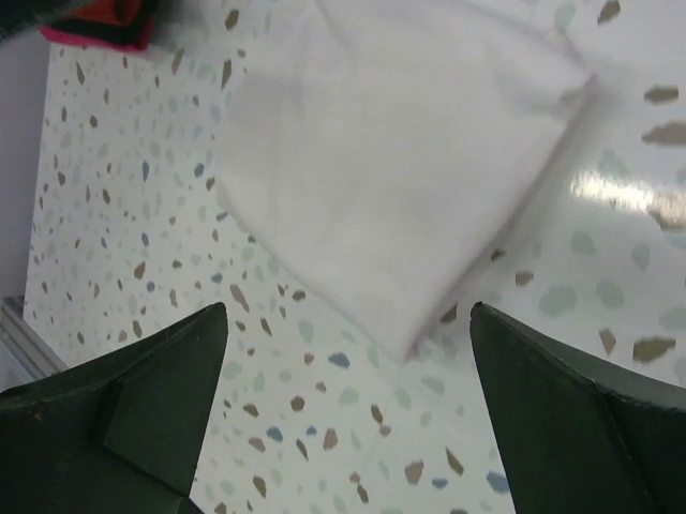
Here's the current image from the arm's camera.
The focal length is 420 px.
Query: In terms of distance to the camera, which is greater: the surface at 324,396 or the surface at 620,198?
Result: the surface at 324,396
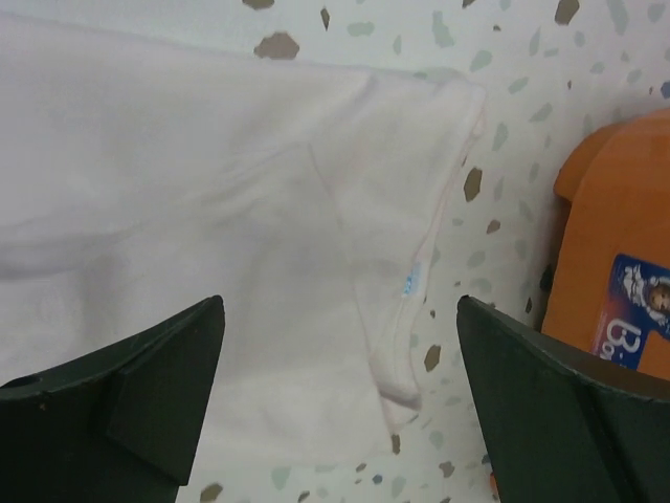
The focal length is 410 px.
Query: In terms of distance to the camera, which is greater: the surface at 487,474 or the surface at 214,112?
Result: the surface at 214,112
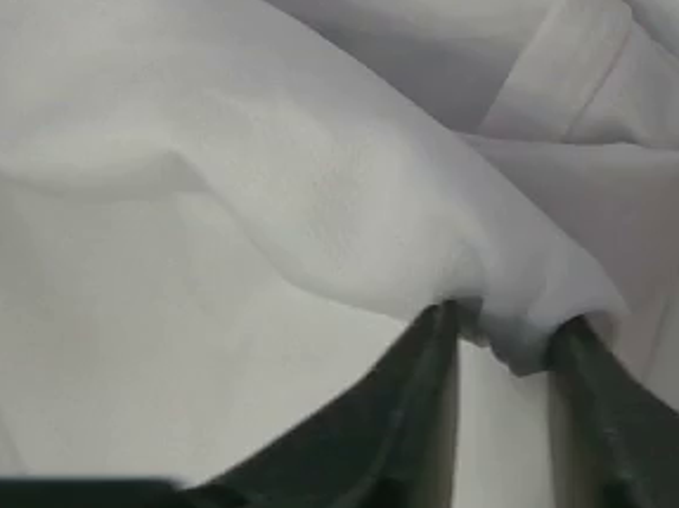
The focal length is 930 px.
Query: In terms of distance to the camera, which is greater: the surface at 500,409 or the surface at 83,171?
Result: the surface at 83,171
